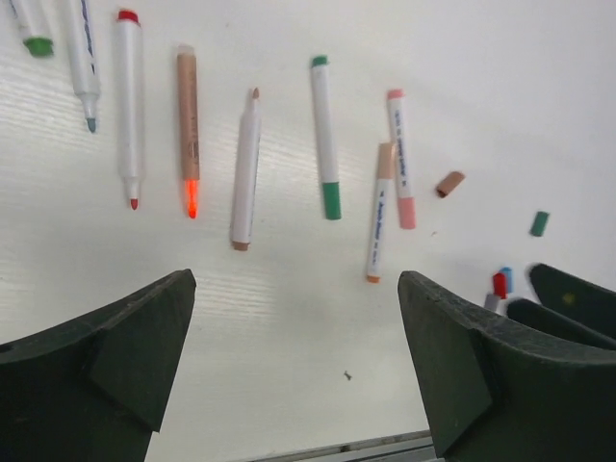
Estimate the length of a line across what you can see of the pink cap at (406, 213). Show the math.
True span ≈ 2.8 cm
Endpoints: (406, 197), (406, 228)
Span in the image = 228 - 197 = 31 px
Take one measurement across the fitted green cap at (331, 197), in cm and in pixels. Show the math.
True span ≈ 2.9 cm
Endpoints: (330, 183), (333, 220)
Span in the image = √((333 - 330)² + (220 - 183)²) = 37 px
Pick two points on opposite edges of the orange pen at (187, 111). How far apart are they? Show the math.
True span ≈ 10.8 cm
Endpoints: (185, 46), (192, 218)
Span in the image = √((192 - 185)² + (218 - 46)²) = 172 px
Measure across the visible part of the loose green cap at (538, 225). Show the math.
True span ≈ 3.2 cm
Endpoints: (535, 236), (543, 211)
Span in the image = √((543 - 535)² + (236 - 211)²) = 26 px
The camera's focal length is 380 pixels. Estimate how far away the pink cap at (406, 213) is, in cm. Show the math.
Distance from the camera = focal length × true span / span in the image = 380 × 2.8 / 31 = 34.3 cm
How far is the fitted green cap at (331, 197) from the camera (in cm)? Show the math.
Distance from the camera = focal length × true span / span in the image = 380 × 2.9 / 37 = 29.8 cm
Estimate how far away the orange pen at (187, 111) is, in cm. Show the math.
Distance from the camera = focal length × true span / span in the image = 380 × 10.8 / 172 = 23.9 cm
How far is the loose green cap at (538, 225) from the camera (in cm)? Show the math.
Distance from the camera = focal length × true span / span in the image = 380 × 3.2 / 26 = 46.8 cm
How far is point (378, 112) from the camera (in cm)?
31.2
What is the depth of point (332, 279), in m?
0.319
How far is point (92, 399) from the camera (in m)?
0.082
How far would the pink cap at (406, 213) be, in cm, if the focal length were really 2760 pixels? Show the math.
Distance from the camera = focal length × true span / span in the image = 2760 × 2.8 / 31 = 249.3 cm
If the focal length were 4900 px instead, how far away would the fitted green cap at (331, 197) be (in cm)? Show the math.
Distance from the camera = focal length × true span / span in the image = 4900 × 2.9 / 37 = 384.1 cm
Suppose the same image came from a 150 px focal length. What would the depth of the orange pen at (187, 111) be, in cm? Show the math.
Distance from the camera = focal length × true span / span in the image = 150 × 10.8 / 172 = 9.4 cm
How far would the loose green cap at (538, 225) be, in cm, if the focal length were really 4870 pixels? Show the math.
Distance from the camera = focal length × true span / span in the image = 4870 × 3.2 / 26 = 599.4 cm
